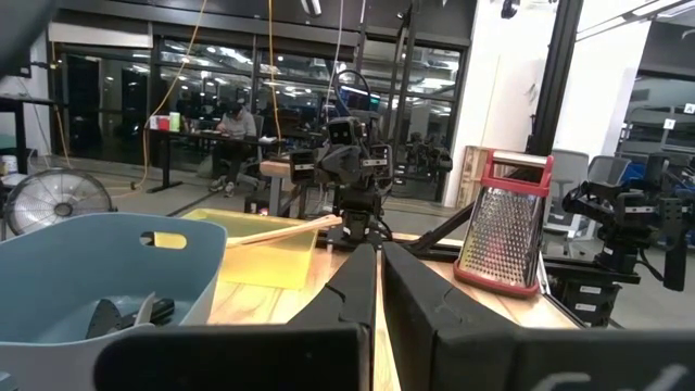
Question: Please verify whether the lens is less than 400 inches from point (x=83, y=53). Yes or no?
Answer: Yes.

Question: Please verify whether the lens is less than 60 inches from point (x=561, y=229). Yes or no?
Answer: No.

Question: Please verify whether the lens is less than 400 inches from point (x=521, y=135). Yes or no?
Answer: Yes.

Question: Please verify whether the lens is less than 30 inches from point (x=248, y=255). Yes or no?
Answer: Yes.

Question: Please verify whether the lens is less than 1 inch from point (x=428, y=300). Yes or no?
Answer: No.

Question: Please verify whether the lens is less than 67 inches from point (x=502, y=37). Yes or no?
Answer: No.

